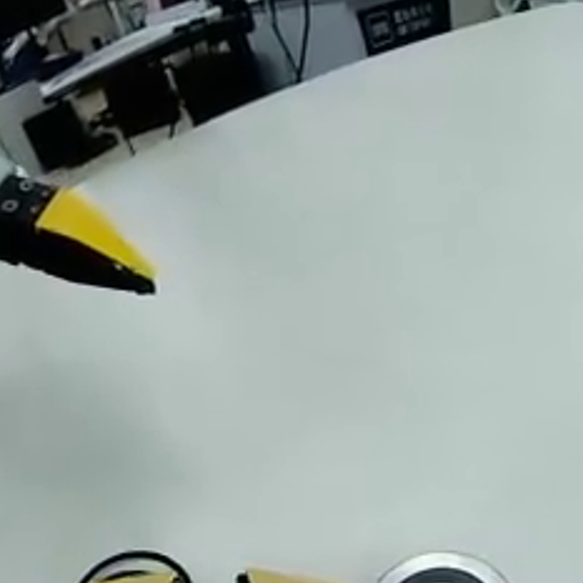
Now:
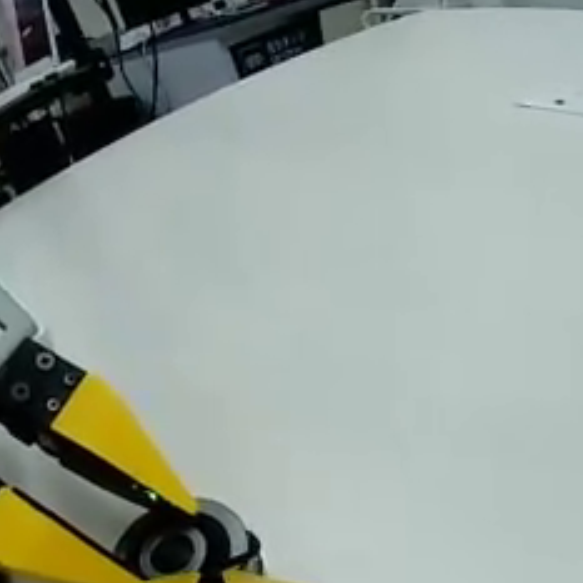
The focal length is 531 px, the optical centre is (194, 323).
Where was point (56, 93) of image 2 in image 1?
[191, 40]
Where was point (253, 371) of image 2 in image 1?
[475, 386]
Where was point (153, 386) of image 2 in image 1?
[361, 387]
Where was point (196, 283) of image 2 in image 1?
[394, 272]
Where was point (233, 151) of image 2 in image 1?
[404, 126]
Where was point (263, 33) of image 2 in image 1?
[391, 2]
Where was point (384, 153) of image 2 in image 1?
[569, 156]
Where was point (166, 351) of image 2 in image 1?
[371, 347]
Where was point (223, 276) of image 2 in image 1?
[424, 268]
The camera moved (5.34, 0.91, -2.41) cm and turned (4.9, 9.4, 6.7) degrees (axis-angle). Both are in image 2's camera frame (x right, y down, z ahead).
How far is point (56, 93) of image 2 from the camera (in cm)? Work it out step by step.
In image 1: (191, 40)
Lens distortion: too large to triangulate
Depth ≈ 71.9 cm
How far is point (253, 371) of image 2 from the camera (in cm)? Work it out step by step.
In image 1: (475, 386)
Lens distortion: too large to triangulate
Depth ≈ 21.4 cm
